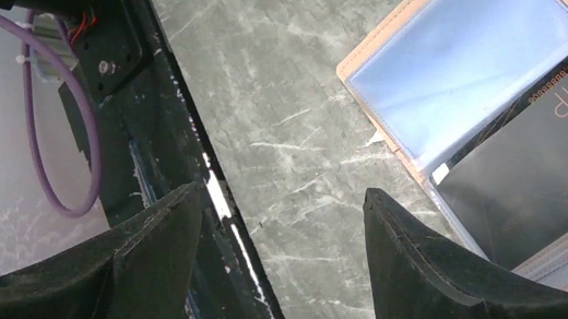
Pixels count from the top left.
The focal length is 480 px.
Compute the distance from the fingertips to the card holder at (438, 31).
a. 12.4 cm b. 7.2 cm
a.
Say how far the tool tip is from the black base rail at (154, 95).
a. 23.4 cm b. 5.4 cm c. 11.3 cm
a.
